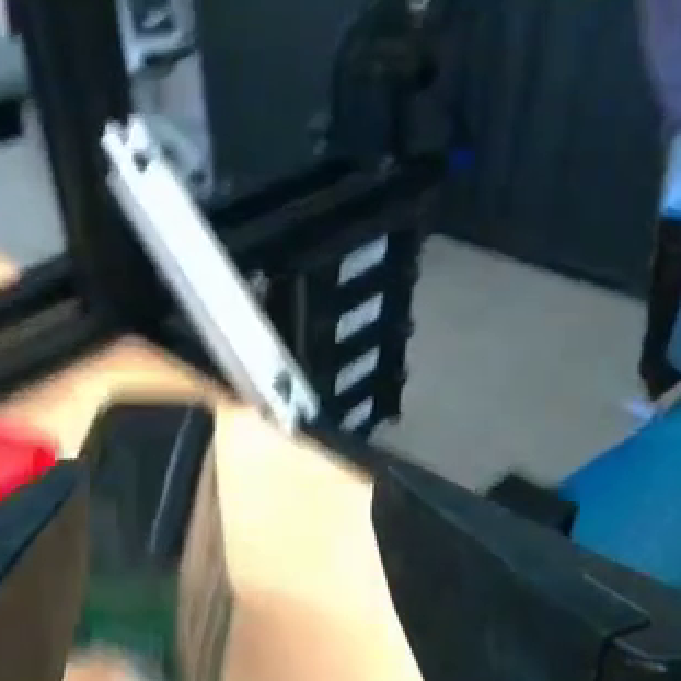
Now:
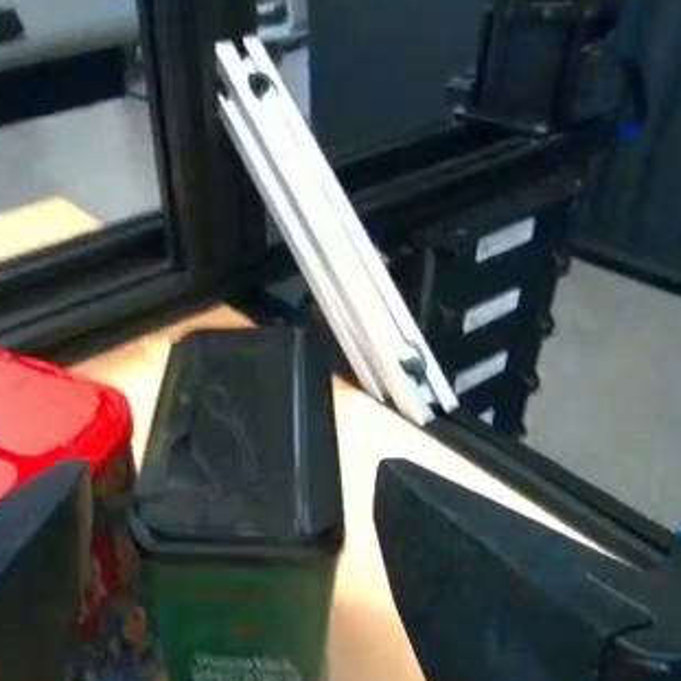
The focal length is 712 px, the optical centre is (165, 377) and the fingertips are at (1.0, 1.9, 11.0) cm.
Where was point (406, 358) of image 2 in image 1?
[278, 374]
